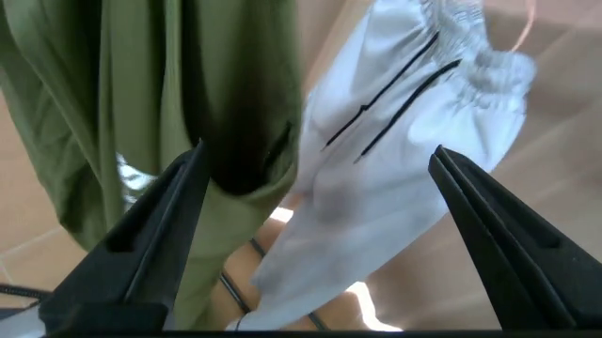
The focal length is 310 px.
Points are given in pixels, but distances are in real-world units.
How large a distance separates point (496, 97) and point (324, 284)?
1.053 ft

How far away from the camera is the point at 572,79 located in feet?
1.606

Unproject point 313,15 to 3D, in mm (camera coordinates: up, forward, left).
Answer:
(387, 759, -35)

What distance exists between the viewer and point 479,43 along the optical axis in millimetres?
277

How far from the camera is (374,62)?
43.6cm

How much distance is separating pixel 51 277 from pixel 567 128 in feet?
4.279

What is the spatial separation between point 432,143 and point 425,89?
75mm

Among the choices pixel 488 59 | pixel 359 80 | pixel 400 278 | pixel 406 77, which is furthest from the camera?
pixel 400 278

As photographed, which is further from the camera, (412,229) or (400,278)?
(400,278)

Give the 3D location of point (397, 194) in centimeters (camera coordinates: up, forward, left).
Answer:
(-2.4, 30.7, -9.8)

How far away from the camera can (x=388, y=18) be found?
403 mm

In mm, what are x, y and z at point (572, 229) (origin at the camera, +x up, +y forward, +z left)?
(-112, 578, -519)

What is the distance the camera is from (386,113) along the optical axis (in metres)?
0.366

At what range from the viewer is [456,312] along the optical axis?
855 mm

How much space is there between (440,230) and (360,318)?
497 millimetres

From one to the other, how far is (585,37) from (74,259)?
1304mm

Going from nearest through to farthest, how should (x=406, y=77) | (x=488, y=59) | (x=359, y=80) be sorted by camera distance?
1. (x=488, y=59)
2. (x=406, y=77)
3. (x=359, y=80)

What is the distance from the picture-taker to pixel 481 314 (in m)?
0.803

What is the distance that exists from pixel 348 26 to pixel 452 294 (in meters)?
0.754

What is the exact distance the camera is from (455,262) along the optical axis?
784 mm

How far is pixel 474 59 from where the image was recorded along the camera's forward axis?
0.886 feet

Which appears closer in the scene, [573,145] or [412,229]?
[412,229]

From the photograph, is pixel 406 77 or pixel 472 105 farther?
pixel 406 77
